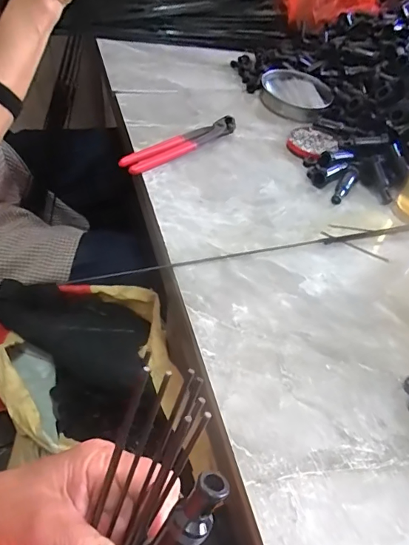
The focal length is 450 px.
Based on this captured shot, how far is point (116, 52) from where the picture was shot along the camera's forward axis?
0.884m

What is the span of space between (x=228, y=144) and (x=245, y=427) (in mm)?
453

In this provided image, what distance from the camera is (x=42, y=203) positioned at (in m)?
0.883

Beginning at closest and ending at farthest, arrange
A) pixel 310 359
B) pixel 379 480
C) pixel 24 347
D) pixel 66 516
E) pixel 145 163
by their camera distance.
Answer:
pixel 66 516, pixel 379 480, pixel 310 359, pixel 145 163, pixel 24 347

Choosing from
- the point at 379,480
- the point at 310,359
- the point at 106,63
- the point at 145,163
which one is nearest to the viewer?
the point at 379,480

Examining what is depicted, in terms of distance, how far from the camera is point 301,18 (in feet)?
3.201

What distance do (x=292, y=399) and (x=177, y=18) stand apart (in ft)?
2.828

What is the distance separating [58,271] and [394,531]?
0.565 m

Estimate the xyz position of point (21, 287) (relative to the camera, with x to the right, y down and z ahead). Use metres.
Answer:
(-0.276, 0.024, 0.667)

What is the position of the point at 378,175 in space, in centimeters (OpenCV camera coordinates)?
(23.1, -12.6, 61.5)

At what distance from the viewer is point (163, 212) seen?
552 millimetres

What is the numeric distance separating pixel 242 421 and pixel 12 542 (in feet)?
0.645

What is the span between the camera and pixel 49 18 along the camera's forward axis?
0.560 meters

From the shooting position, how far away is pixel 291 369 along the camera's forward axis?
40.4 centimetres

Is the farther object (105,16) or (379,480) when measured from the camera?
(105,16)

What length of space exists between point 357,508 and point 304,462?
0.160ft

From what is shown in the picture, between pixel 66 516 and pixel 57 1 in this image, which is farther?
pixel 57 1

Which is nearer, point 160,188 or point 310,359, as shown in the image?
point 310,359

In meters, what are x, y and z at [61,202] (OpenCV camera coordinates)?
(-0.285, -0.136, 0.897)

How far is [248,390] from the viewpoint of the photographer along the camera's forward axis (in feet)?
1.253

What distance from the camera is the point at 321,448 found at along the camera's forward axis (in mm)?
353

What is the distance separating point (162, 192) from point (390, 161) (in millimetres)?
332

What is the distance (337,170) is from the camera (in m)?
0.642
